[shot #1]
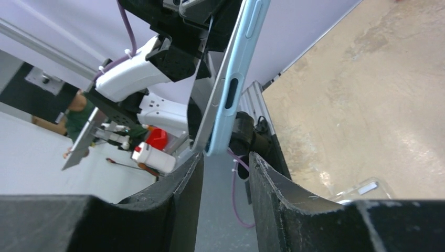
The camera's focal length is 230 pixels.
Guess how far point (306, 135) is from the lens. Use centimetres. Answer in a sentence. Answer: It's about 52.6 cm away.
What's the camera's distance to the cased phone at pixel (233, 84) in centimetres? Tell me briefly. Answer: Looks like 12.5 cm.
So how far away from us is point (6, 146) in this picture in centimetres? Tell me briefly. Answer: Roughly 217.5 cm.
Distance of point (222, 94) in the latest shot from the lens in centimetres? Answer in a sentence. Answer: I'd estimate 12.8 cm.
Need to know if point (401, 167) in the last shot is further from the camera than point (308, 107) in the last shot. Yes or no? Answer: No.
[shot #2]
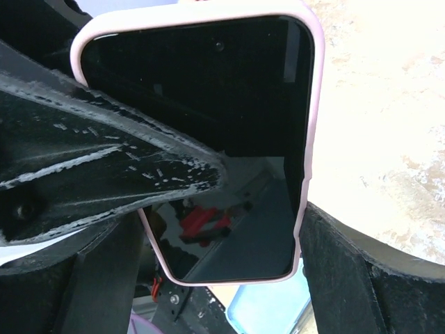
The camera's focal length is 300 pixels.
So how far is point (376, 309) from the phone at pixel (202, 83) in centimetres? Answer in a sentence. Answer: The distance is about 7.5 cm.
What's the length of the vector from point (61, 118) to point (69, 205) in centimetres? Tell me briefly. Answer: Around 3.4 cm, point to point.
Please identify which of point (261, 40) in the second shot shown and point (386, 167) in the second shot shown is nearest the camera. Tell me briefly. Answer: Point (261, 40) in the second shot shown, it seems.
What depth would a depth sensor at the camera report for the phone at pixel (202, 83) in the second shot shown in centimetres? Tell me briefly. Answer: Depth: 9.0 cm.
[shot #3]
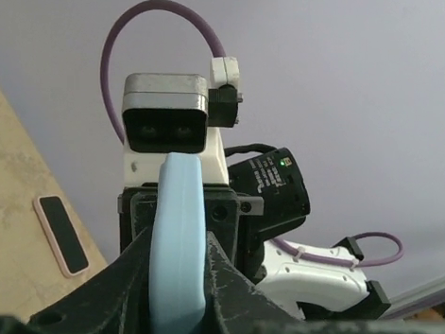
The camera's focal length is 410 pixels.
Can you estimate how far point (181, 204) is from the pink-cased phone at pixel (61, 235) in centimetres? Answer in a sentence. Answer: My estimate is 67.3 cm.
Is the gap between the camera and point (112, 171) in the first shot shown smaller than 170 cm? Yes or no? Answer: No.
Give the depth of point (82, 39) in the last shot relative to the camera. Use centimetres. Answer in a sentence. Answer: The depth is 75.5 cm.
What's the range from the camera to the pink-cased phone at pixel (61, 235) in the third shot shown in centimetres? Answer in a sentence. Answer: It's 70.3 cm away.
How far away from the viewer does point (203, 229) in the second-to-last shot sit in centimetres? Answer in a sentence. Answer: Point (203, 229) in the second-to-last shot sits about 13.2 cm away.
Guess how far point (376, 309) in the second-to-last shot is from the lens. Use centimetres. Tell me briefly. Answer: Depth: 7.0 cm.
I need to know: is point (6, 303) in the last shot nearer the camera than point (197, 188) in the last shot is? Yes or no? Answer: No.
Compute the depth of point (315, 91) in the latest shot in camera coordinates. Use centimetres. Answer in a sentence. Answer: That's 76.5 cm.
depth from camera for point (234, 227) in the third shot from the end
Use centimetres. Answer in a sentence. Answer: It's roughly 56.1 cm from the lens.
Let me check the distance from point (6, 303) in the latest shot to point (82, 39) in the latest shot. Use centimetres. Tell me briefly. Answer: Around 48.3 cm, point to point.
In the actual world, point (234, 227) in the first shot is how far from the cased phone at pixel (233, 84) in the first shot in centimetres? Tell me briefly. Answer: Close to 51.1 cm.
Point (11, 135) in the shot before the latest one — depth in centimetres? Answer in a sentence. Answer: That's 9.2 cm.
